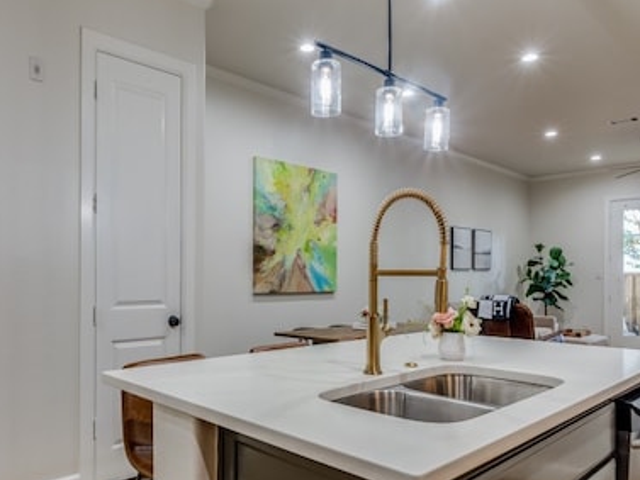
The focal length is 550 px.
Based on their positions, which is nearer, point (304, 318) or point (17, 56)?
point (17, 56)

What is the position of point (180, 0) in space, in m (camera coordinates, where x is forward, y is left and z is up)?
(3.21, 0.81, 1.36)

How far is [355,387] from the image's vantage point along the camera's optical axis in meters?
1.48

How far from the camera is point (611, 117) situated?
5.85 metres

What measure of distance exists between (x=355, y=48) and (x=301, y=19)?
555 millimetres

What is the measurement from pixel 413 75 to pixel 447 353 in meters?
3.14

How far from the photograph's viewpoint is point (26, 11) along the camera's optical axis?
258cm

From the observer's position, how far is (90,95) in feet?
9.08

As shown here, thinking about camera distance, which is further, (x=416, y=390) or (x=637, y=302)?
(x=637, y=302)

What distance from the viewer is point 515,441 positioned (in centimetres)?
104

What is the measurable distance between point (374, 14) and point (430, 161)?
11.5 ft

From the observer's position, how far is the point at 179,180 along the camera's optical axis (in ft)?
10.3

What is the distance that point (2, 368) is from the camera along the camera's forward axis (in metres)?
2.38

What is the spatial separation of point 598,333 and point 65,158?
26.7 feet

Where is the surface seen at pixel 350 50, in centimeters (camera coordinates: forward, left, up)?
(406, -21, 135)

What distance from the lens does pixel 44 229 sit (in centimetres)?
256

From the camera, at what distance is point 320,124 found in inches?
213

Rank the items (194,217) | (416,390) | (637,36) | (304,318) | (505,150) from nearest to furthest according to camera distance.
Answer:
1. (416,390)
2. (194,217)
3. (637,36)
4. (304,318)
5. (505,150)

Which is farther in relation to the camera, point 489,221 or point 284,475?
point 489,221

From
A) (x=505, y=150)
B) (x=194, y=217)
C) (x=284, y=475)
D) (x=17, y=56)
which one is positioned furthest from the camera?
(x=505, y=150)

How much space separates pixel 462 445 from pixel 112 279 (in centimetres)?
231

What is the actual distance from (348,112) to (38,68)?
11.4 ft

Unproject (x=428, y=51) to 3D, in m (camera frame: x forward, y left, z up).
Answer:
(4.10, -0.77, 1.34)
